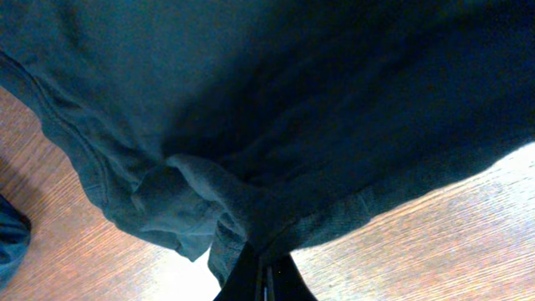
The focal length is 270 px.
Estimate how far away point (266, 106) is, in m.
0.170
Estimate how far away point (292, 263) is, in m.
0.071
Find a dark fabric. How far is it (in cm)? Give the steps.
Pixel: (276, 109)
Opposite edges: (63, 150), (512, 150)
Size in pixels = 512 - 63 = 449 px
Real size ≈ 29.2 cm
Depth = focal length · real size / size in pixels = 270 · 29.2 / 449 = 17.6 cm
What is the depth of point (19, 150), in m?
0.220
